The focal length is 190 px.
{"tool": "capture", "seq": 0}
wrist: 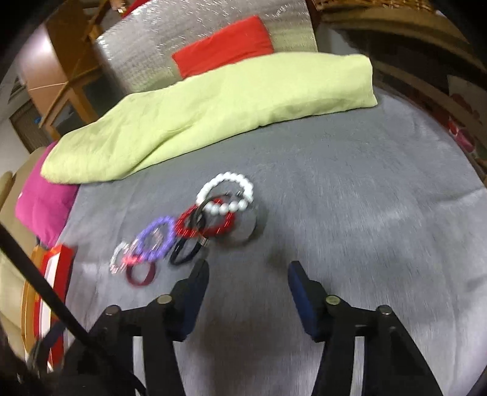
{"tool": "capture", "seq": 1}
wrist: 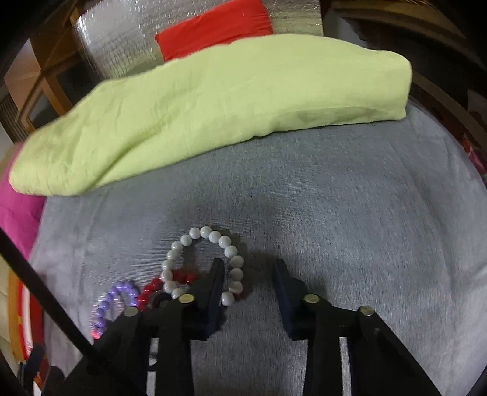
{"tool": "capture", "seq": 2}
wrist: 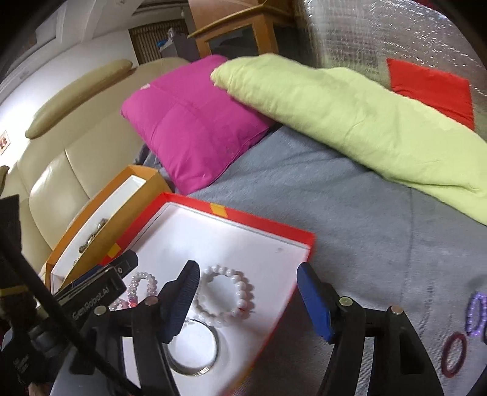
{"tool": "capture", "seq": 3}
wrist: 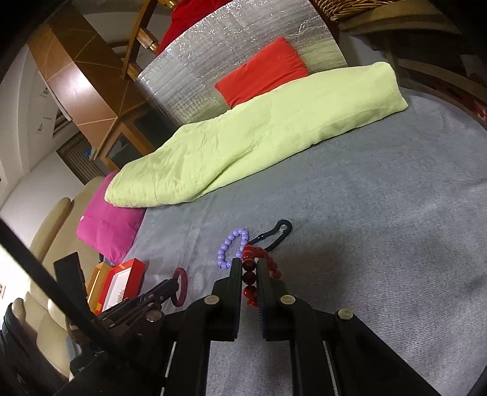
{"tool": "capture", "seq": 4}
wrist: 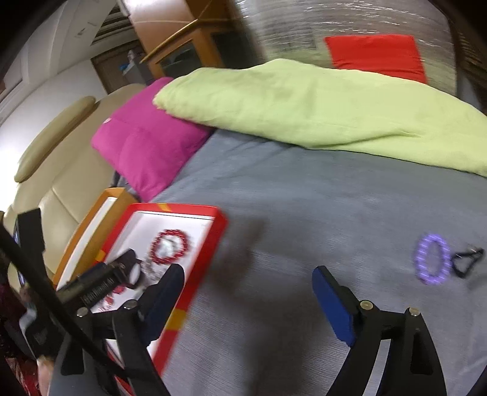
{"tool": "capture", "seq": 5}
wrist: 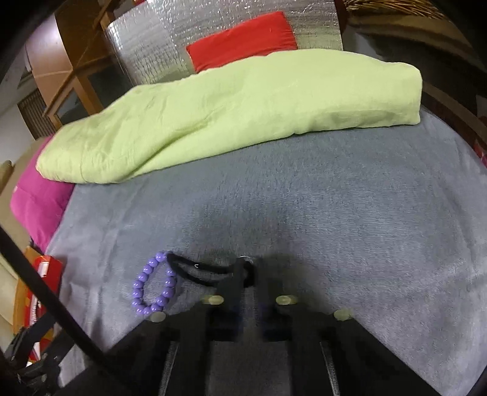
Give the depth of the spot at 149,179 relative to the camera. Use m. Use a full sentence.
From the viewpoint of this photo, the spot at 149,179 is 0.265 meters away.

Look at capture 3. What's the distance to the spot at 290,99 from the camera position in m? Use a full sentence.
Along the camera's viewing axis, the spot at 290,99 is 0.330 meters out.

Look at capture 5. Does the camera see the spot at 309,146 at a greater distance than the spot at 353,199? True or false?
true

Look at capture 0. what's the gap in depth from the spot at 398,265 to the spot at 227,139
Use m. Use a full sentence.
Depth-wise, the spot at 227,139 exceeds the spot at 398,265 by 0.176 meters.

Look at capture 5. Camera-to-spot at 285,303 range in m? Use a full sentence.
The spot at 285,303 is at a depth of 0.077 meters.

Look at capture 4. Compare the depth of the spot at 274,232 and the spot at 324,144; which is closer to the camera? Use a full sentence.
Of the spot at 274,232 and the spot at 324,144, the one in front from the camera's view is the spot at 274,232.

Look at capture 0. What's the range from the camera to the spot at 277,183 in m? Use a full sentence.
Seen from the camera, the spot at 277,183 lies at a depth of 0.205 meters.

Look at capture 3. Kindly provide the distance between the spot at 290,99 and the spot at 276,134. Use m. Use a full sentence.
Between the spot at 290,99 and the spot at 276,134, the distance is 0.090 meters.

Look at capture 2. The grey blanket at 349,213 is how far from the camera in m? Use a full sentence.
The z-distance from the camera to the grey blanket at 349,213 is 0.219 meters.

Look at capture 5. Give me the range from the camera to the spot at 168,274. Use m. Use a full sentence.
From the lens, the spot at 168,274 is about 0.146 meters away.

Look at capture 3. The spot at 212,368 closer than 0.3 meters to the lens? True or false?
true

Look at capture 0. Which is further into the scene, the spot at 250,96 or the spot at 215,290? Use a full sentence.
Measured from the camera, the farther of the spot at 250,96 and the spot at 215,290 is the spot at 250,96.

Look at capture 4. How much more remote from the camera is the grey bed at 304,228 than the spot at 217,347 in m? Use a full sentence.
Measured from the camera, the grey bed at 304,228 sits behind the spot at 217,347 by 0.061 meters.

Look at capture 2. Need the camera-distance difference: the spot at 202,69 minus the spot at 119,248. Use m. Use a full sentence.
The spot at 202,69 is more remote from the camera than the spot at 119,248 by 0.128 meters.

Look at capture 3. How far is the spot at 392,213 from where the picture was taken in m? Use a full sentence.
Seen from the camera, the spot at 392,213 lies at a depth of 0.157 meters.

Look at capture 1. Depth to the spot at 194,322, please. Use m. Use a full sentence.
The estimated depth of the spot at 194,322 from the camera is 0.069 meters.

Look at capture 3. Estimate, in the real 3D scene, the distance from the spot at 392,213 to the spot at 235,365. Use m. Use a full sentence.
The Euclidean distance from the spot at 392,213 to the spot at 235,365 measures 0.229 meters.

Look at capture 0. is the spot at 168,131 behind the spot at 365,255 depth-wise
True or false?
true

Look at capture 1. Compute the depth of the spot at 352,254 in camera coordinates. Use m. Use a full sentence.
The spot at 352,254 is at a depth of 0.120 meters.

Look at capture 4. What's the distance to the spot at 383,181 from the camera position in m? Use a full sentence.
The spot at 383,181 is at a depth of 0.210 meters.

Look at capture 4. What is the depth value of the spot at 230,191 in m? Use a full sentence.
The spot at 230,191 sits 0.301 meters from the camera.

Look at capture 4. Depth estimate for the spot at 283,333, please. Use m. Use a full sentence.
The distance from the camera to the spot at 283,333 is 0.146 meters.

